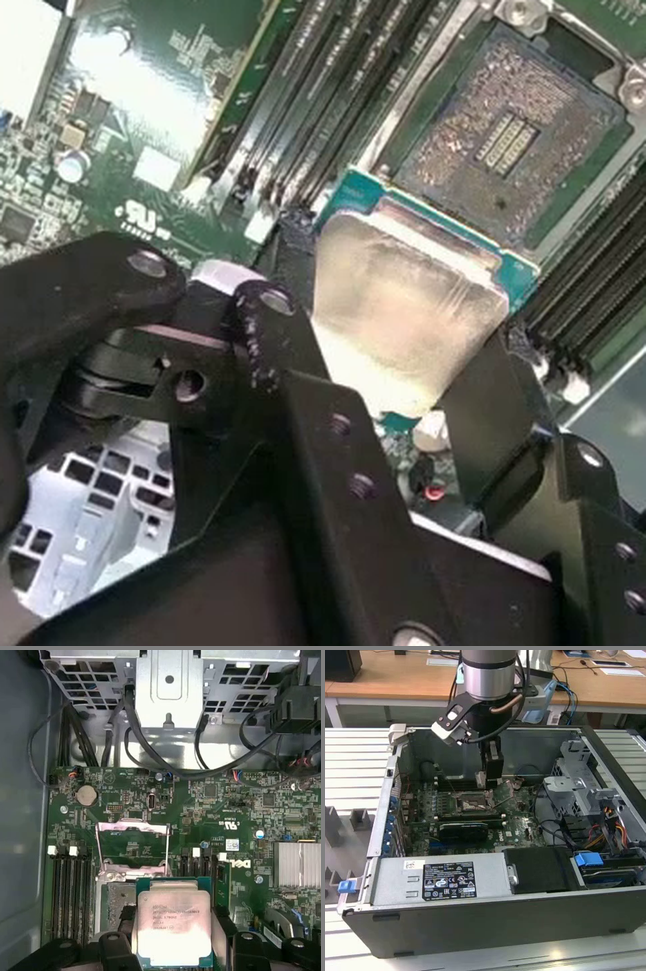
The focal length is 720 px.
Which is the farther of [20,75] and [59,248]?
[20,75]

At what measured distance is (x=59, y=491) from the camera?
29.6 centimetres

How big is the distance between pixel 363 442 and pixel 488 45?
169 millimetres

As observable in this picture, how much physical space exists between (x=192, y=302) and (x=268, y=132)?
13.4 cm

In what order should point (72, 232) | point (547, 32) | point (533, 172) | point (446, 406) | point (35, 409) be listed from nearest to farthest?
point (35, 409), point (446, 406), point (547, 32), point (533, 172), point (72, 232)

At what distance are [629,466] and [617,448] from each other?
0.034ft

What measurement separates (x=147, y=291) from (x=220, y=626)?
0.051m

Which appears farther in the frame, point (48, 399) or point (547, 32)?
point (547, 32)

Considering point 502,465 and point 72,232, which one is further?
point 72,232

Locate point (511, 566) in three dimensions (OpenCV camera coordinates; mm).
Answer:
(24, 31, 89)

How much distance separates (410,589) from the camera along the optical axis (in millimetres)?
67

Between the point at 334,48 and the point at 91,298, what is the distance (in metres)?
0.154

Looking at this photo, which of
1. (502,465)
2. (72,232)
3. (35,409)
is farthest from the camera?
(72,232)

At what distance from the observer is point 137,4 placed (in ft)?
0.714

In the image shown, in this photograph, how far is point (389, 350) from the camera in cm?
15.2

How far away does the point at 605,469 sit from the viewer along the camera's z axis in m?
0.116

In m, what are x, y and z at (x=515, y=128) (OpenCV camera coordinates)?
(0.061, -0.062, 0.229)

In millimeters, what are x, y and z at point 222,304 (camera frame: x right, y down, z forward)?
(-16, -3, 116)

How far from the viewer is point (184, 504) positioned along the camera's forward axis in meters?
0.103

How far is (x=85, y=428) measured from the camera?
0.097 metres

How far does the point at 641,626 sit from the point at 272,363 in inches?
2.17

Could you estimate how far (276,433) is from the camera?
85 millimetres

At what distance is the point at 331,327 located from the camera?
149 mm
